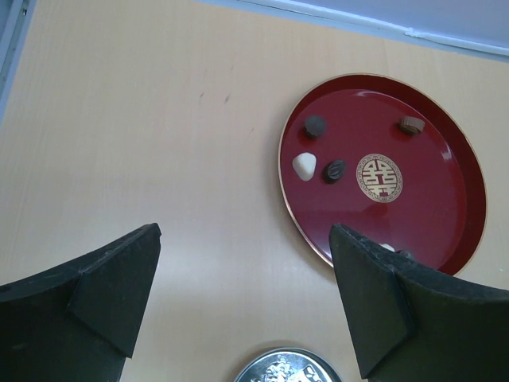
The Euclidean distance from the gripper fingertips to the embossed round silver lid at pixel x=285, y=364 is 9.7 inches.
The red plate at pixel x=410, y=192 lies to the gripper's right.
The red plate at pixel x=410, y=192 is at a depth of 16.8 inches.
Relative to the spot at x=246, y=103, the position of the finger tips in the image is lower.
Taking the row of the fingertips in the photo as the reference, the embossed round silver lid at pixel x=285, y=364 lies below it.
